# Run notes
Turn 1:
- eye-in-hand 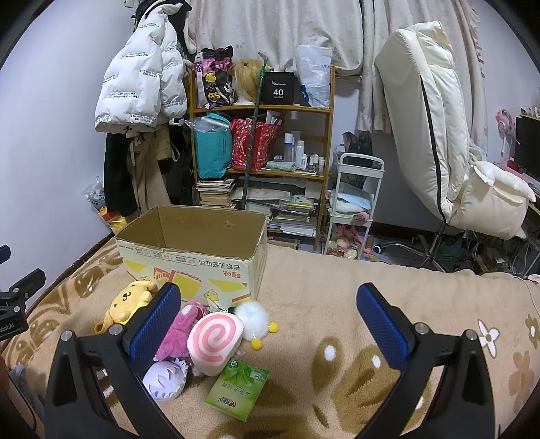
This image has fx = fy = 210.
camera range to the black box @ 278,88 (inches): 31.6
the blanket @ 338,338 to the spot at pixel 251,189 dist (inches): 36.3
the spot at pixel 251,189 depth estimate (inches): 43.3
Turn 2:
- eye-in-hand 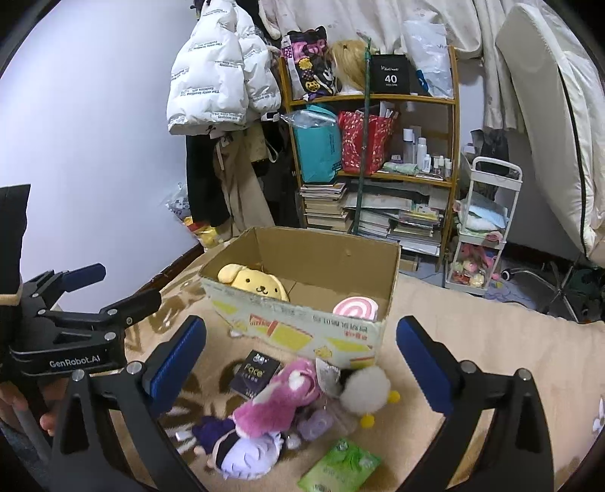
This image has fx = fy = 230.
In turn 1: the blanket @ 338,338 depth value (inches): 10.8
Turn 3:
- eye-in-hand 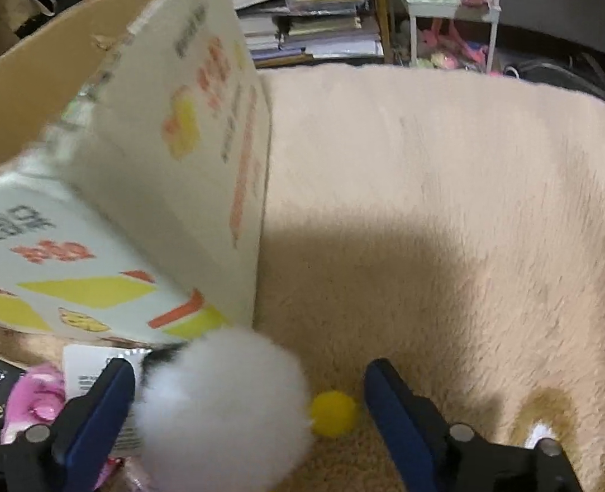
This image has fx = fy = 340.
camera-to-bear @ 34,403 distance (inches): 3.5
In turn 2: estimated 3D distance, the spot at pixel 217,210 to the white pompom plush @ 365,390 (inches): 40.2
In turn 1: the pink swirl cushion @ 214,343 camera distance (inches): 8.0
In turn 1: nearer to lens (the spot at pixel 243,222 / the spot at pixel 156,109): spot at pixel 243,222
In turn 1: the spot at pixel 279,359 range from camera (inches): 9.7
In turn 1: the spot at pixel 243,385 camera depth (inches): 7.3
